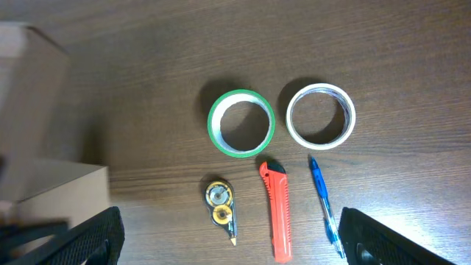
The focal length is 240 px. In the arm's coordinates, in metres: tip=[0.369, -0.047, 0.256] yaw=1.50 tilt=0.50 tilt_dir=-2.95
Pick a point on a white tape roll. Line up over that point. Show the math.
White tape roll: at (326, 88)
Where the gripper would land: (258, 165)
Offset right in the image ≈ 0.093 m
Offset up in the image ≈ 0.108 m
Image right, in the arm's axes = (cos(yaw), sin(yaw)) = (cos(1.50), sin(1.50)) = (0.071, 0.997)
Image up, in the arm's axes = (-sin(yaw), cos(yaw)) = (-0.997, 0.071)
Move = offset right × image right + offset up × image up = 0.093 × (0.071, 0.997) + 0.108 × (-0.997, 0.071) = (-0.101, 0.100) m
Target = tip + move = (0.369, -0.047) + (-0.101, 0.100) = (0.268, 0.053) m
Distance to move = √((-0.101)² + 0.100²) = 0.142 m
Lined up before the move (within 0.02 m)? 0.142 ≥ 0.02, so no
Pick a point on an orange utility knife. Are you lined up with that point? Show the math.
Orange utility knife: at (274, 175)
Where the gripper would land: (258, 165)
Offset right in the image ≈ 0.022 m
Offset up in the image ≈ -0.013 m
Image right, in the arm's axes = (cos(yaw), sin(yaw)) = (cos(1.50), sin(1.50)) = (0.071, 0.997)
Image up, in the arm's axes = (-sin(yaw), cos(yaw)) = (-0.997, 0.071)
Move = offset right × image right + offset up × image up = 0.022 × (0.071, 0.997) + (-0.013) × (-0.997, 0.071) = (0.015, 0.021) m
Target = tip + move = (0.369, -0.047) + (0.015, 0.021) = (0.384, -0.026) m
Distance to move = √(0.015² + 0.021²) = 0.026 m
Lined up (within 0.02 m)? 0.026 ≥ 0.02, so no
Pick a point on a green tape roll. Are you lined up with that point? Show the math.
Green tape roll: at (238, 96)
Where the gripper would land: (258, 165)
Offset right in the image ≈ -0.027 m
Offset up in the image ≈ 0.095 m
Image right, in the arm's axes = (cos(yaw), sin(yaw)) = (cos(1.50), sin(1.50)) = (0.071, 0.997)
Image up, in the arm's axes = (-sin(yaw), cos(yaw)) = (-0.997, 0.071)
Move = offset right × image right + offset up × image up = -0.027 × (0.071, 0.997) + 0.095 × (-0.997, 0.071) = (-0.097, -0.020) m
Target = tip + move = (0.369, -0.047) + (-0.097, -0.020) = (0.272, -0.067) m
Distance to move = √((-0.097)² + (-0.020)²) = 0.099 m
Lined up (within 0.02 m)? 0.099 ≥ 0.02, so no
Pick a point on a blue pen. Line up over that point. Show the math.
Blue pen: at (331, 225)
Where the gripper would land: (258, 165)
Offset right in the image ≈ 0.102 m
Offset up in the image ≈ -0.083 m
Image right, in the arm's axes = (cos(yaw), sin(yaw)) = (cos(1.50), sin(1.50)) = (0.071, 0.997)
Image up, in the arm's axes = (-sin(yaw), cos(yaw)) = (-0.997, 0.071)
Move = offset right × image right + offset up × image up = 0.102 × (0.071, 0.997) + (-0.083) × (-0.997, 0.071) = (0.090, 0.096) m
Target = tip + move = (0.369, -0.047) + (0.090, 0.096) = (0.459, 0.049) m
Distance to move = √(0.090² + 0.096²) = 0.132 m
Lined up before the move (within 0.02 m)? 0.132 ≥ 0.02, so no
